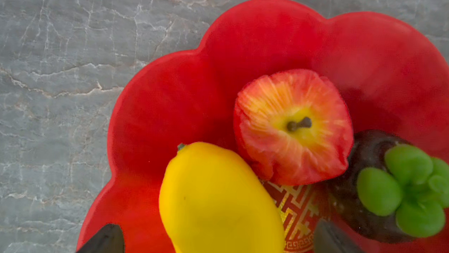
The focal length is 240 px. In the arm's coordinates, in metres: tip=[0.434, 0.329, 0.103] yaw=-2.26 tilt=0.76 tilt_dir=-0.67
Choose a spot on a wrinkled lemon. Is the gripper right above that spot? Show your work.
Wrinkled lemon: at (219, 213)
Spot straight below the gripper: (216, 220)
Offset right in the picture ≈ 0.001 m
Offset up in the picture ≈ 0.003 m
Picture right, in the arm's axes = (cos(yaw), sin(yaw)) = (cos(-2.26), sin(-2.26)) = (-0.636, -0.772)
Picture up, in the arm's axes = (-sin(yaw), cos(yaw)) = (0.772, -0.636)
Move = offset right · picture right + offset up · picture up = 0.001 · (-0.636, -0.772) + 0.003 · (0.772, -0.636) = (0.002, -0.003) m
New position = tip + move = (0.434, 0.329) + (0.002, -0.003) = (0.436, 0.326) m
Distance to move = √(0.002² + (-0.003)²) = 0.004 m
Lined up (within 0.02 m)? 0.004 < 0.02, so yes
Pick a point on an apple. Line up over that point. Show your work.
Apple: at (293, 120)
Spot straight below the gripper: (216, 220)
Offset right in the picture ≈ 0.040 m
Offset up in the picture ≈ 0.046 m
Picture right, in the arm's axes = (cos(yaw), sin(yaw)) = (cos(-2.26), sin(-2.26)) = (-0.636, -0.772)
Picture up, in the arm's axes = (-sin(yaw), cos(yaw)) = (0.772, -0.636)
Move = offset right · picture right + offset up · picture up = 0.040 · (-0.636, -0.772) + 0.046 · (0.772, -0.636) = (0.010, -0.060) m
New position = tip + move = (0.434, 0.329) + (0.010, -0.060) = (0.444, 0.269) m
Distance to move = √(0.010² + (-0.060)²) = 0.061 m
Lined up before the move (within 0.02 m)? 0.061 ≥ 0.02, so no
